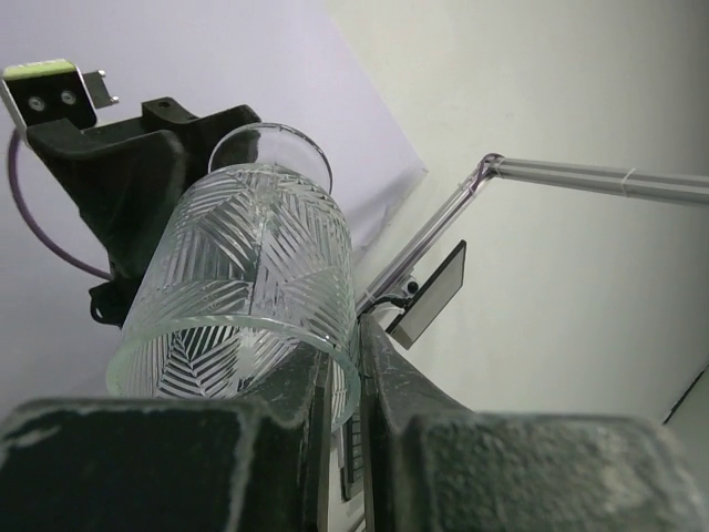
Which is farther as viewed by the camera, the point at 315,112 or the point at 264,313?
the point at 315,112

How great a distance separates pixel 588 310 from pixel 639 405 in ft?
2.97

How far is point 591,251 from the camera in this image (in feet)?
4.84

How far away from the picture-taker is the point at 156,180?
0.20m

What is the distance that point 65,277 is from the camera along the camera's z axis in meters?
0.65

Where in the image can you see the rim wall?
[346,371]

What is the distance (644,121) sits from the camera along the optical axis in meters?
1.40

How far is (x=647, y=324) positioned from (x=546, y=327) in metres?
0.75

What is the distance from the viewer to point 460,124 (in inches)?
39.84

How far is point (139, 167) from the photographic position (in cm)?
20.5

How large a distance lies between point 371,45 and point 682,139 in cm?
138.1

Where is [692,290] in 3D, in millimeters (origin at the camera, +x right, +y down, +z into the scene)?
(1602, 104, 2024)

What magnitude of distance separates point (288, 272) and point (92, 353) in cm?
71.7

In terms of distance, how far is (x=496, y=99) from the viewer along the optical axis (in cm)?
104.6

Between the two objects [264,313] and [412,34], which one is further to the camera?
[412,34]

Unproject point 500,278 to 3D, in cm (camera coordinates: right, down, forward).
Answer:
(42.9, 2.9, 126.7)

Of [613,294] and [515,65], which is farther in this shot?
[613,294]

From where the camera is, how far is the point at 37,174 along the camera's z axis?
1.963 feet
